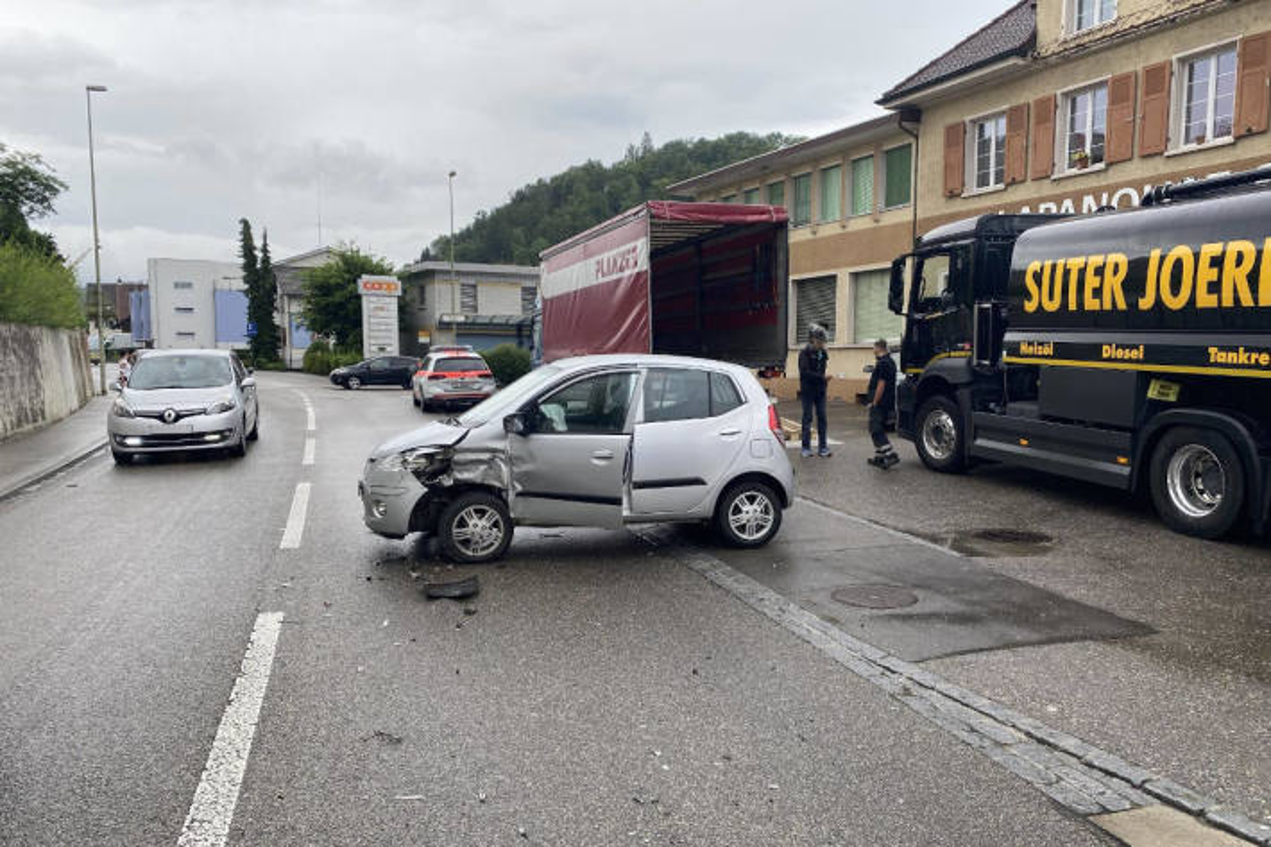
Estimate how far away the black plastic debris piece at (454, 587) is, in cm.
656.6
